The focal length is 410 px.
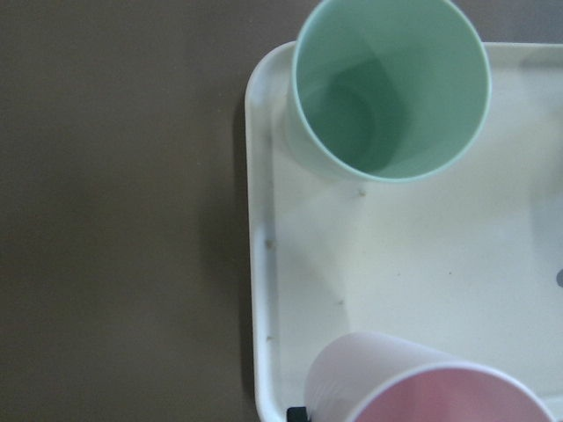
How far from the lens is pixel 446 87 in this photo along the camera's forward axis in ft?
0.570

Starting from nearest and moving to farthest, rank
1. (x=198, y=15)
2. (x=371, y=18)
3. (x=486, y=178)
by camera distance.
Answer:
(x=371, y=18) → (x=198, y=15) → (x=486, y=178)

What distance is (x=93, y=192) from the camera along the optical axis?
214mm

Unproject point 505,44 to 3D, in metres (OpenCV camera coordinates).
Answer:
(0.131, -0.099, 0.240)

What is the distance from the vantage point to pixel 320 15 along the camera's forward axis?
150 mm

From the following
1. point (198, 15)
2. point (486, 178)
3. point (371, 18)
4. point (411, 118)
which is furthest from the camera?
point (486, 178)

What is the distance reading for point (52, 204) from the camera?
211 mm

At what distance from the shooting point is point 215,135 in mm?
224

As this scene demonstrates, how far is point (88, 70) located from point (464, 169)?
0.717ft

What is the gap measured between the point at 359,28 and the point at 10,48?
0.176 meters

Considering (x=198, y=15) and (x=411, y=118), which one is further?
(x=198, y=15)

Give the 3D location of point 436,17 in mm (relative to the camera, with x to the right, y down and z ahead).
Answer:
(60, -77, 159)

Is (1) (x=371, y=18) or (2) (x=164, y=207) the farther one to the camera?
(2) (x=164, y=207)

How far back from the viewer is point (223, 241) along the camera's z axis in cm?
22.4

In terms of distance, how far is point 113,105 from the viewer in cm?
21.6

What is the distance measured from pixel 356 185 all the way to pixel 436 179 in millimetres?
49

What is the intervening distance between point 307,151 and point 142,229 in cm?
9.7

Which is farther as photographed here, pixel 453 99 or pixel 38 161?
pixel 38 161

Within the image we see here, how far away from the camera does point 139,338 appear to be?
21.8 cm

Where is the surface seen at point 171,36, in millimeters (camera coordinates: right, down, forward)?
(-59, -96, 221)

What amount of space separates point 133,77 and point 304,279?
0.470ft

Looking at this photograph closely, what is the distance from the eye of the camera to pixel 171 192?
220 millimetres

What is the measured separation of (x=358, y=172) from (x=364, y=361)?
0.308ft
